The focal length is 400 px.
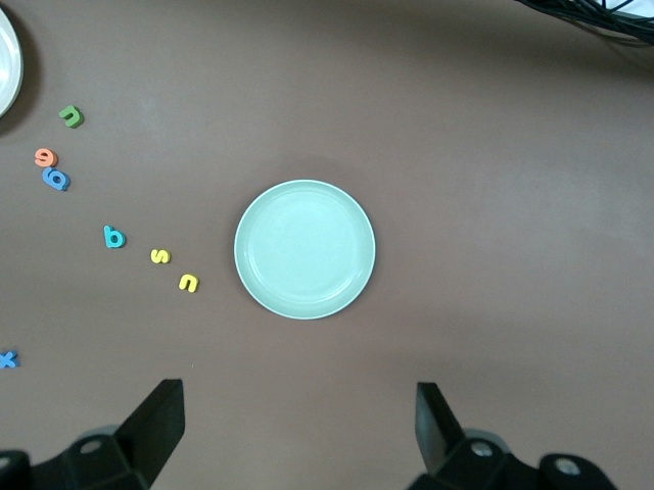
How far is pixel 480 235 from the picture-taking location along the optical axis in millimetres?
588

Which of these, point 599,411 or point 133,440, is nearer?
point 133,440

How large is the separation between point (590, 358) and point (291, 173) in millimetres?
544

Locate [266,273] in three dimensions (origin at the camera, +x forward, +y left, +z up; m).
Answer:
(0.579, 0.093, -0.039)

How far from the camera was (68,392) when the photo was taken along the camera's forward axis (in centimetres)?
59.7

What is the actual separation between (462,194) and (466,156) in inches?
2.16

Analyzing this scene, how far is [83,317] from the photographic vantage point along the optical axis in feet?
1.917

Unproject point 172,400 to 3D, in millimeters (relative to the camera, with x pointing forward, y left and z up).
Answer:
(139, 56, -55)

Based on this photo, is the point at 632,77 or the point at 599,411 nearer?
the point at 632,77

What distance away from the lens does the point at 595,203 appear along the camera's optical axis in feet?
1.927

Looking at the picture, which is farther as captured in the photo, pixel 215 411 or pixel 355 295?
pixel 215 411

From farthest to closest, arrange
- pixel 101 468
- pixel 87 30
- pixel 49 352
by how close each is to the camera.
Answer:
1. pixel 49 352
2. pixel 87 30
3. pixel 101 468

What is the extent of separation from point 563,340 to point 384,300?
0.947 ft

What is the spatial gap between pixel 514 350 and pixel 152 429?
23.76 inches

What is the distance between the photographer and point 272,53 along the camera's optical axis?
549mm

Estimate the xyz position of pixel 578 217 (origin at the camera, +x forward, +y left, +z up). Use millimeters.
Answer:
(589, -374, 43)

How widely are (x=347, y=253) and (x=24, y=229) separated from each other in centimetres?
47.0

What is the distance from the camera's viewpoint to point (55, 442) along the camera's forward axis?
605mm

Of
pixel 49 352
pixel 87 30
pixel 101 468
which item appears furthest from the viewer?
pixel 49 352

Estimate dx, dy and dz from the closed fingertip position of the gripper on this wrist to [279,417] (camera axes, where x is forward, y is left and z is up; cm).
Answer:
(44.7, 6.7, -20.5)

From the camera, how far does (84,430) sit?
0.605 meters

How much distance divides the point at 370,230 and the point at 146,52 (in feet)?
1.303

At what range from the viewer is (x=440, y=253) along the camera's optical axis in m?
0.589

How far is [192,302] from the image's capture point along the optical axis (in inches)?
23.11

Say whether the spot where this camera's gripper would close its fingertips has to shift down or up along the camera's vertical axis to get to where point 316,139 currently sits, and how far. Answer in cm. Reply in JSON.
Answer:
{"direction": "up", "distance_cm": 21.3}

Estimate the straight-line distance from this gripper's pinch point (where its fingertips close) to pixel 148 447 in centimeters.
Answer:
6.2

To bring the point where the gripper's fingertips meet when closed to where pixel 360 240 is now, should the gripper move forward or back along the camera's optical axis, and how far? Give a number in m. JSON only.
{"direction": "forward", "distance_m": 0.409}
